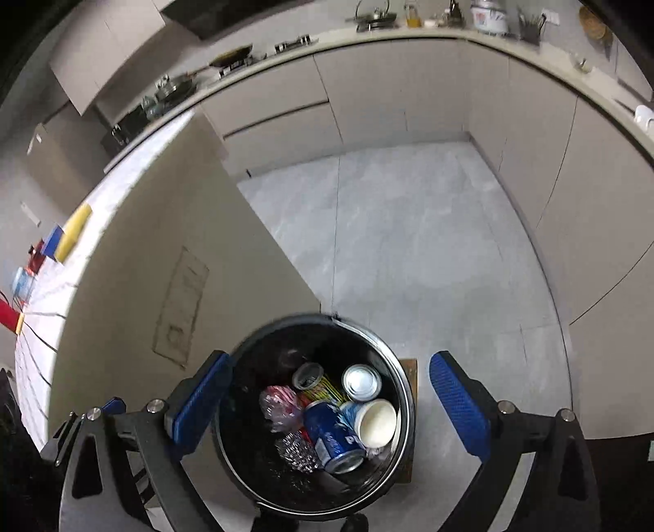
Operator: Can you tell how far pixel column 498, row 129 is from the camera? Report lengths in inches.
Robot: 34.2 inches.
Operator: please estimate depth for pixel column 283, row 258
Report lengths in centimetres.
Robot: 78.2 centimetres.
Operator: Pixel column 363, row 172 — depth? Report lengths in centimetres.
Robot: 143.8 centimetres.
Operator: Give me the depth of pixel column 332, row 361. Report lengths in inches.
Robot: 14.8 inches.
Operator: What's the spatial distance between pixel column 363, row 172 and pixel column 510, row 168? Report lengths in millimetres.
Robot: 878 millimetres.
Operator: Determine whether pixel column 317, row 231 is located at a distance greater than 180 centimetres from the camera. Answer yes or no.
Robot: No.
